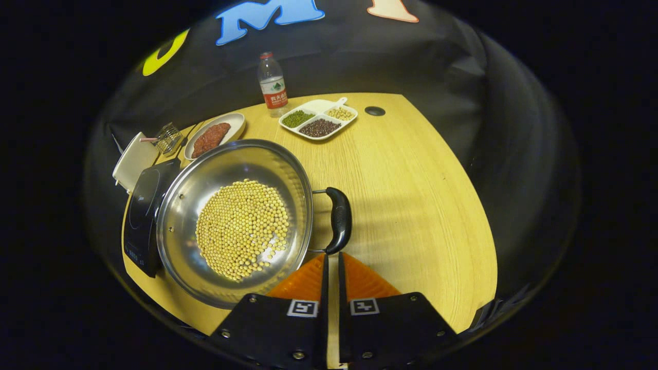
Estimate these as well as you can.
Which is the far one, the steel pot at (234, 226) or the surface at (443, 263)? steel pot at (234, 226)
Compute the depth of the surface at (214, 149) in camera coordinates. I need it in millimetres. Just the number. 226
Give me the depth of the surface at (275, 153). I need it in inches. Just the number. 8.5
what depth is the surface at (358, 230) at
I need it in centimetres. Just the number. 21.2
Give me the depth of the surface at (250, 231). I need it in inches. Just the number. 8.2
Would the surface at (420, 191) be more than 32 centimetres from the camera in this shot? no
